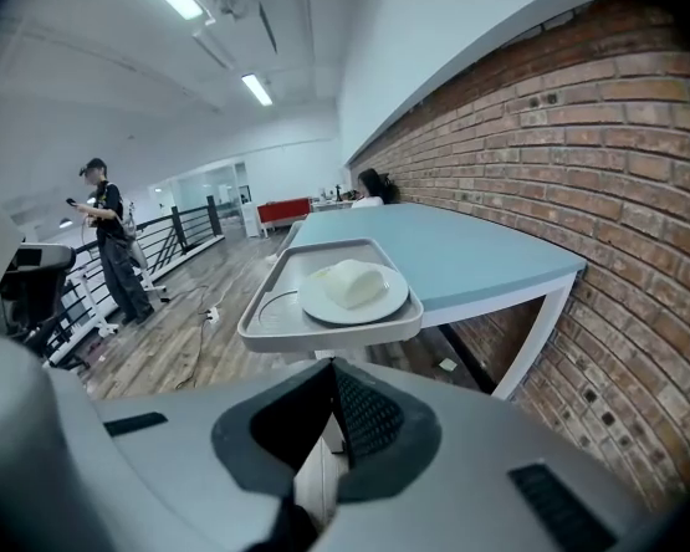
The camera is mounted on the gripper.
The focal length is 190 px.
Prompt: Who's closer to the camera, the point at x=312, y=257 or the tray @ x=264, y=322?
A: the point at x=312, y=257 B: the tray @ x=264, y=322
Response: B

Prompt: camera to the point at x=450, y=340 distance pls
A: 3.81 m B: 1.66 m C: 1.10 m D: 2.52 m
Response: C

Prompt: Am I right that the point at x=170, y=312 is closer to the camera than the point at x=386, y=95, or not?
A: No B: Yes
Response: A

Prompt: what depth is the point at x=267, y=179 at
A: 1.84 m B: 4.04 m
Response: B

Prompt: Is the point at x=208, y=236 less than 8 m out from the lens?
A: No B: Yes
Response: B

